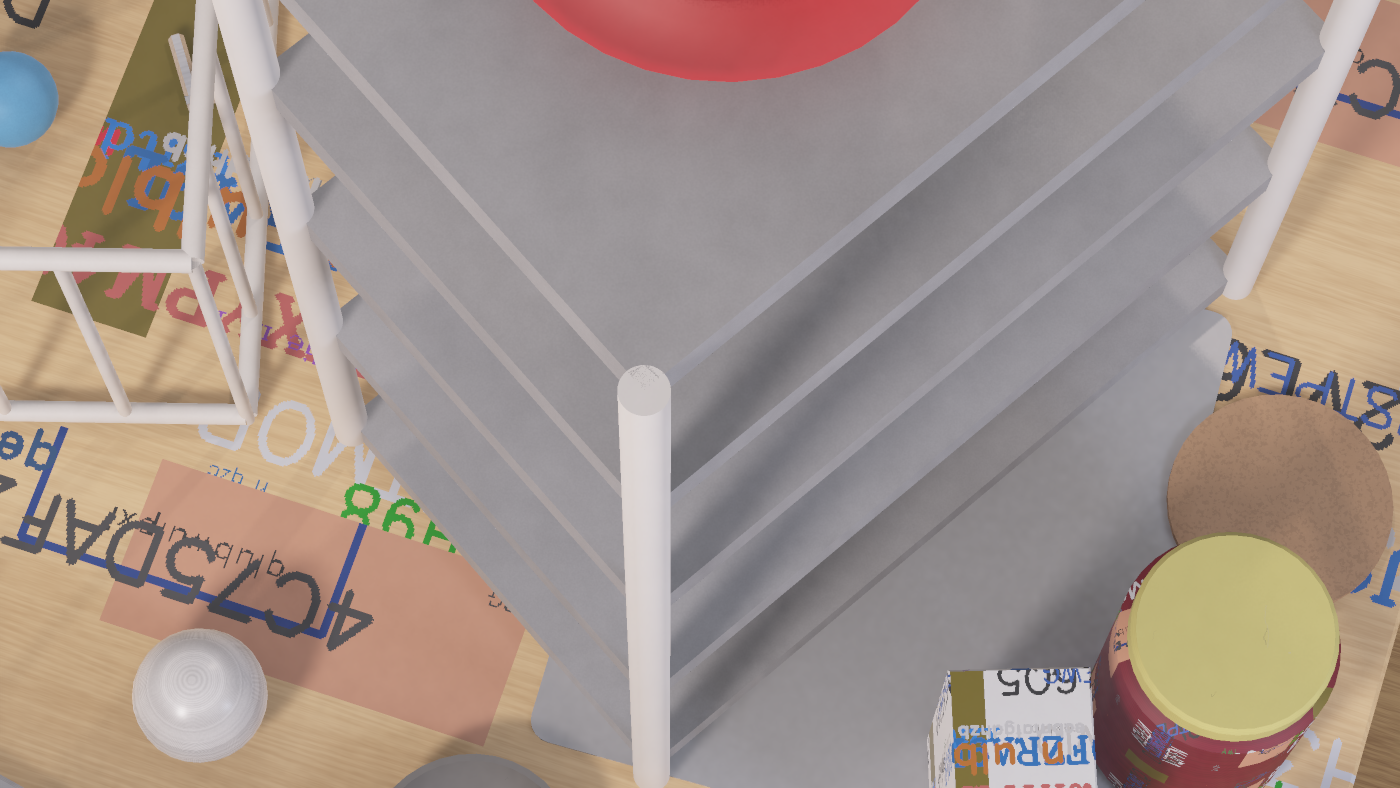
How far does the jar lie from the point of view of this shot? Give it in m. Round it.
1.5 meters
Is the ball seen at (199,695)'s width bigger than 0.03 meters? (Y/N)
Y
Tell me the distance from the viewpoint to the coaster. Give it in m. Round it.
1.7 meters
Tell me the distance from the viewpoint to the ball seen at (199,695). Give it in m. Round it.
1.6 meters
